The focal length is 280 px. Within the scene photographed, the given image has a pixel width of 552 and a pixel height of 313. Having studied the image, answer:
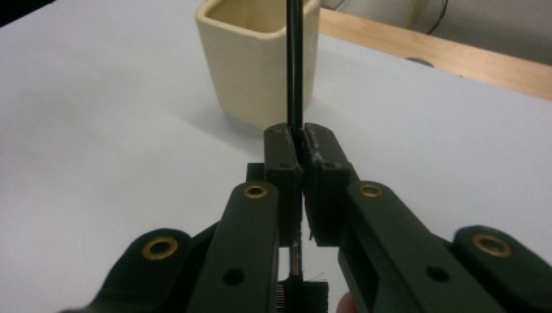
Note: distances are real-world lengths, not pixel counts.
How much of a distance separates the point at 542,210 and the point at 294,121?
24.0cm

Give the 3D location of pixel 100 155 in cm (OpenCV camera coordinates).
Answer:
(-17.2, 0.0, 27.7)

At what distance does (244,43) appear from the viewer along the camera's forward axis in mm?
203

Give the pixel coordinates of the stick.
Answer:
(296,67)

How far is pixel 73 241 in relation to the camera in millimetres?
226

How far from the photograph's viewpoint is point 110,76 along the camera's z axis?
0.349 meters

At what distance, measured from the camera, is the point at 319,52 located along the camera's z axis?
35.7 cm

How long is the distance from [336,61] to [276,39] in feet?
0.564

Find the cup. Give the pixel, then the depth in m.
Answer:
[257, 59], 0.208 m

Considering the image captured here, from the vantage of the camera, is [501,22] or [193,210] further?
[501,22]

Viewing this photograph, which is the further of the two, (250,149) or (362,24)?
(362,24)

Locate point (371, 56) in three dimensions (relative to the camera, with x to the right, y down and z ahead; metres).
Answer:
(0.119, -0.123, 0.349)

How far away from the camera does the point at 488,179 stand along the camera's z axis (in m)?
0.241

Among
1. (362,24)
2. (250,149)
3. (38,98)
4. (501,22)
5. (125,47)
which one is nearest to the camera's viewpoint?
(250,149)

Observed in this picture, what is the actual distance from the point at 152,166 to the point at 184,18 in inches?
10.40

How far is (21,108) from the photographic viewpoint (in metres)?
0.322

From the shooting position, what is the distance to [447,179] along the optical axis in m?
0.244

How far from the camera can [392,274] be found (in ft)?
0.171

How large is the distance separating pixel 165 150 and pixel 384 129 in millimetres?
216
